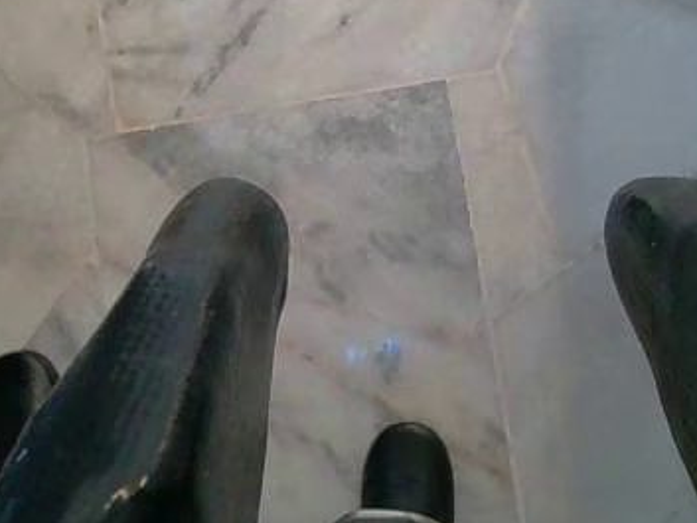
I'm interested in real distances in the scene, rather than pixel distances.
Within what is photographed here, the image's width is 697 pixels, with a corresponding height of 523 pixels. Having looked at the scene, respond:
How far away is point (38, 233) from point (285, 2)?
0.293 m

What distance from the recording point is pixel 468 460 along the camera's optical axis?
0.655 meters

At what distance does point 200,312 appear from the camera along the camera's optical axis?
0.074 metres

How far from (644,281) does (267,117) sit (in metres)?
0.605

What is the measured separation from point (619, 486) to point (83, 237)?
1.596ft

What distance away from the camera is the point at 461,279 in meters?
0.656

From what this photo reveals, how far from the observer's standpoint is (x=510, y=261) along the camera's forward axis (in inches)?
25.60

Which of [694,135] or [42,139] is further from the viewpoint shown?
[42,139]

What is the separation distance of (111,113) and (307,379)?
0.935 ft

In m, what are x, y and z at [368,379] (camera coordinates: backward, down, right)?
(-0.666, 0.097, 0.017)

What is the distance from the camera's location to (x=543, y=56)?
64.5 cm

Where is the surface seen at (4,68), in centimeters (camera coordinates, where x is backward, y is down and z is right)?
(-70.1, -17.2, -30.5)

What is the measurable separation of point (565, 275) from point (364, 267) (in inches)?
6.46

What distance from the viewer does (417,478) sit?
61.9 centimetres

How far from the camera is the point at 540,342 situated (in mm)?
647

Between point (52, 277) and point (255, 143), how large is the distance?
0.211 meters

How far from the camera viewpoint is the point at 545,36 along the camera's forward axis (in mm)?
645

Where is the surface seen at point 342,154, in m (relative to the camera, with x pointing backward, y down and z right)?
(-0.667, -0.090, -0.005)

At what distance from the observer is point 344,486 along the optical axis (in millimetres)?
668
